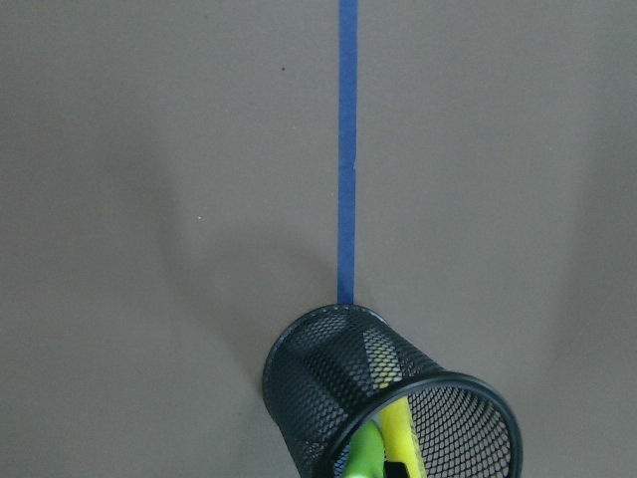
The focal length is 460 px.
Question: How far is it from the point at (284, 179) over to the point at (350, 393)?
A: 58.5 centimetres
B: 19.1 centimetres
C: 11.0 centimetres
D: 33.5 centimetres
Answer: C: 11.0 centimetres

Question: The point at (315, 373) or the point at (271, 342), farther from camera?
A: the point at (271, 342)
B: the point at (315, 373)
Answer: A: the point at (271, 342)

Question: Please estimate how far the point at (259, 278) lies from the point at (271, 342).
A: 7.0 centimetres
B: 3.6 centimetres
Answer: B: 3.6 centimetres

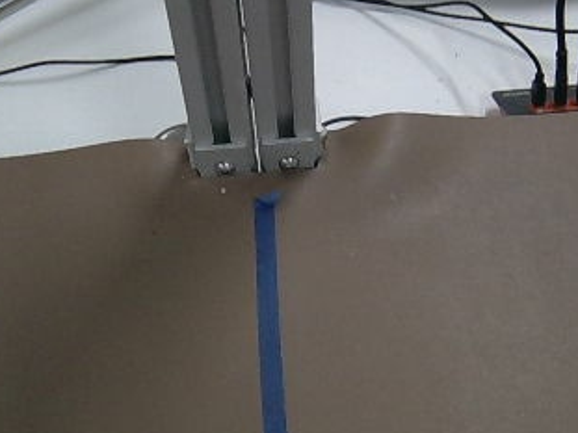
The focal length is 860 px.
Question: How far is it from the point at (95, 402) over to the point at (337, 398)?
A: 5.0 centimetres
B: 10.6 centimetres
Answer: B: 10.6 centimetres

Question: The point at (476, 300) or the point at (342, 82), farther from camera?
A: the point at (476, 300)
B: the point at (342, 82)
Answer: B: the point at (342, 82)

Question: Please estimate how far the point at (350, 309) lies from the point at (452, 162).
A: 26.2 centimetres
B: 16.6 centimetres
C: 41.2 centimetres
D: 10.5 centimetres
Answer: D: 10.5 centimetres

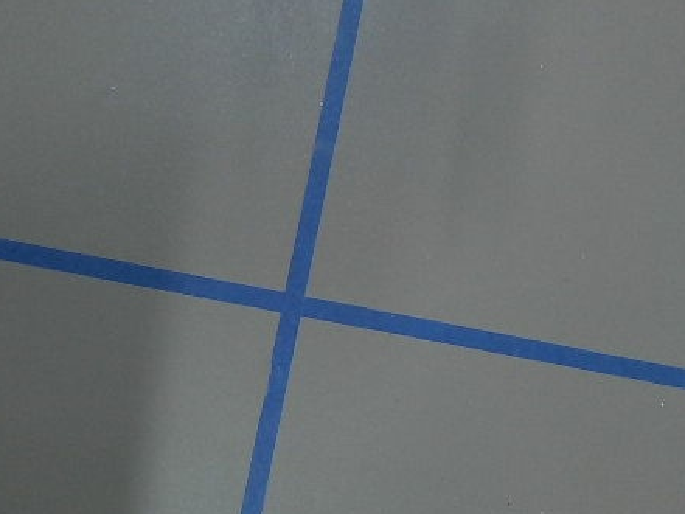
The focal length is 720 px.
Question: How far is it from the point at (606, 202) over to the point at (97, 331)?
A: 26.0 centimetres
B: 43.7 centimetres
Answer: A: 26.0 centimetres

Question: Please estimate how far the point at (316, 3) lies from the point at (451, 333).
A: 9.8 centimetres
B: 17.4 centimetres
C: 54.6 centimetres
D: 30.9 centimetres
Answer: B: 17.4 centimetres

